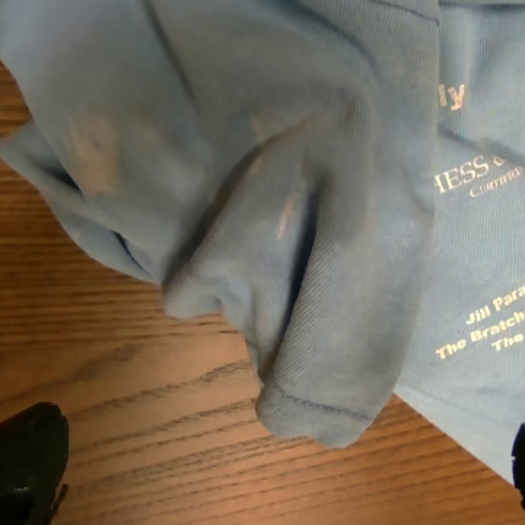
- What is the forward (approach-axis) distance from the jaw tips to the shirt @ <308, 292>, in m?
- Counting only the direction the gripper points, the shirt @ <308, 292> is ahead of the jaw tips by 0.035m.
